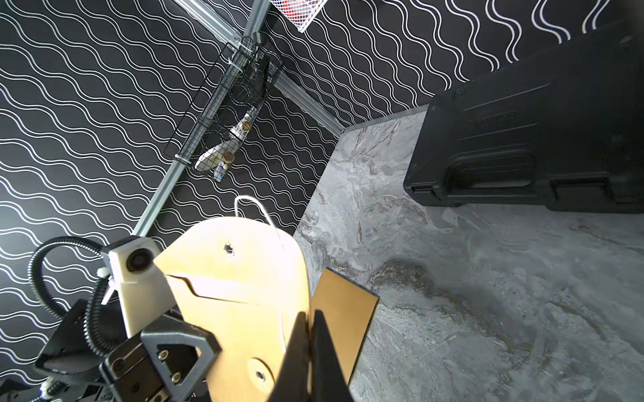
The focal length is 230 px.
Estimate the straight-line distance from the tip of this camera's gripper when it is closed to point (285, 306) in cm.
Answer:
4.0

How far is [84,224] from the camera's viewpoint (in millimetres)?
552

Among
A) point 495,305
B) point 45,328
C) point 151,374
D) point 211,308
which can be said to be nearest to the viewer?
point 211,308

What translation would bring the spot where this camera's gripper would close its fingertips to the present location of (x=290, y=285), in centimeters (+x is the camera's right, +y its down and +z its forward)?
(-1.3, -0.5, 3.1)

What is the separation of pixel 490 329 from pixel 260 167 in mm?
666

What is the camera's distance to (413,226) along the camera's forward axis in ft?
1.313

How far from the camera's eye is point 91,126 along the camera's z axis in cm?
54.5

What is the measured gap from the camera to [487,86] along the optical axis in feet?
1.085

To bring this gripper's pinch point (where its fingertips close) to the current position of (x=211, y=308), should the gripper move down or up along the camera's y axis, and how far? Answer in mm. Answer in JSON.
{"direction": "down", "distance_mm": 26}

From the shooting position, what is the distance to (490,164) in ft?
0.952

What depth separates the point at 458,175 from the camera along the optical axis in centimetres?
32.5

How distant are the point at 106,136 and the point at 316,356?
2.406 ft

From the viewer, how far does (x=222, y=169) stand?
1.875 ft

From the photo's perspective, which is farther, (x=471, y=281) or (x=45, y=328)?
(x=45, y=328)

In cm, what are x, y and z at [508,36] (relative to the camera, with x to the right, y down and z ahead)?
(30.9, -23.4, 35.2)

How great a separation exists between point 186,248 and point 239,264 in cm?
5.0

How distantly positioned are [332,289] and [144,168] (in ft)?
1.849

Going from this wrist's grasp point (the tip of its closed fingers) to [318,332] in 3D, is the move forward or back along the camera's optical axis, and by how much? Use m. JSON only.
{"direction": "back", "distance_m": 0.017}

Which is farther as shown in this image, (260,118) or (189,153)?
(260,118)

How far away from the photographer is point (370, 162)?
590mm

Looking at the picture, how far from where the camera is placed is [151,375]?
0.197 metres

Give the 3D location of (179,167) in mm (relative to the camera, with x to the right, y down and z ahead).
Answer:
(-362, -74, 617)

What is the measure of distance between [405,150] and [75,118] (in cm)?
77.2

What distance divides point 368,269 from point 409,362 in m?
0.153

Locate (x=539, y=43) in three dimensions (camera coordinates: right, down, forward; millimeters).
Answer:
(345, -216, 340)

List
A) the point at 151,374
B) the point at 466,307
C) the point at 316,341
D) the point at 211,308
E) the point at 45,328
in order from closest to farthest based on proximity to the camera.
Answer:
the point at 316,341 < the point at 211,308 < the point at 151,374 < the point at 466,307 < the point at 45,328

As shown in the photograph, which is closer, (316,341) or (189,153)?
(316,341)
